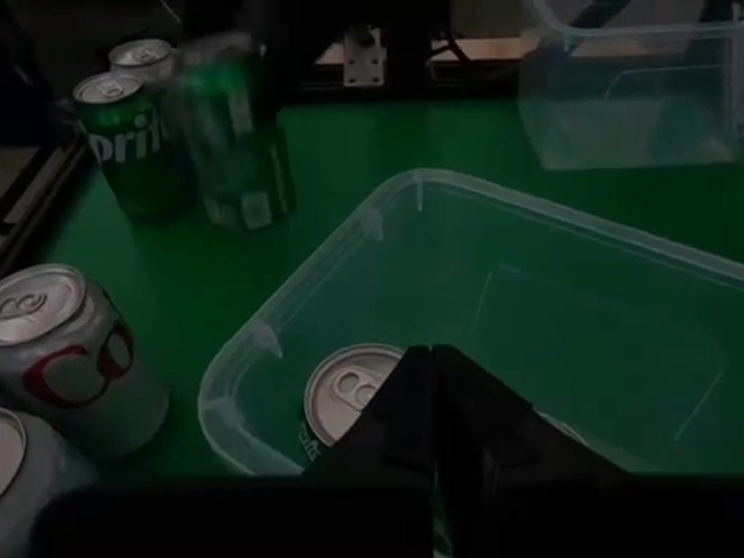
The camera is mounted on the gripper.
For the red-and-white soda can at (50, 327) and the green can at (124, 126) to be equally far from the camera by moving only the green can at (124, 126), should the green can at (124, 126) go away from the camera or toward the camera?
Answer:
Toward the camera
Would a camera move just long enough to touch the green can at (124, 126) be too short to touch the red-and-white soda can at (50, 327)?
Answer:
No
